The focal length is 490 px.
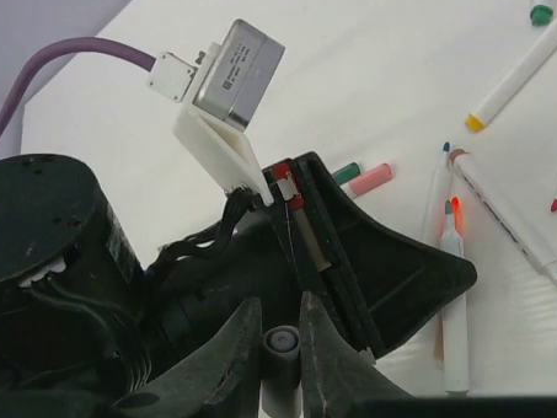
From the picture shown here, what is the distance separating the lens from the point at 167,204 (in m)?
0.53

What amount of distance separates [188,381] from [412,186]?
273 millimetres

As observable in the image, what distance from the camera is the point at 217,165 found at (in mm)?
208

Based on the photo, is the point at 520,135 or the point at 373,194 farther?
the point at 373,194

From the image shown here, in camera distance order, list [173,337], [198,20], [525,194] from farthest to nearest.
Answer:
[198,20], [525,194], [173,337]

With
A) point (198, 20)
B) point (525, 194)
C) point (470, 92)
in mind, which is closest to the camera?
point (525, 194)

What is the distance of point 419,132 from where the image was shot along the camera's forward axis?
33.5 centimetres

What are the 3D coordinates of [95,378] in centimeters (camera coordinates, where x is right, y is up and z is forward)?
(-6.5, -6.0, 17.2)

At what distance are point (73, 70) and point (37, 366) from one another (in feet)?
2.36

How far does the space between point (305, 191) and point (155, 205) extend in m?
0.36

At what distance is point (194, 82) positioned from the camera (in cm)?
19.8

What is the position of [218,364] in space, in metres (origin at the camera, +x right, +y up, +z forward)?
(-0.011, -0.029, 0.090)

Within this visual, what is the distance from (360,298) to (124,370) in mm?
99

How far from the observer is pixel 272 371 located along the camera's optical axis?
126 mm

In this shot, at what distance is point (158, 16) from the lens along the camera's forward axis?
0.63 metres

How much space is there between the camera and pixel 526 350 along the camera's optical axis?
0.833 ft

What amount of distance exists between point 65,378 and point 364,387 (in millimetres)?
132

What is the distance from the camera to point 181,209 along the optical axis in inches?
19.89

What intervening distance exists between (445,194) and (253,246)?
0.15 meters

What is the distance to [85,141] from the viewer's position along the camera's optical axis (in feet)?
2.29

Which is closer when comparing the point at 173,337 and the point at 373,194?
the point at 173,337

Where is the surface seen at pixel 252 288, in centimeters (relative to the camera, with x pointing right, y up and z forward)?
(-1.1, -3.3, 20.1)

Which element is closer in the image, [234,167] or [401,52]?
[234,167]
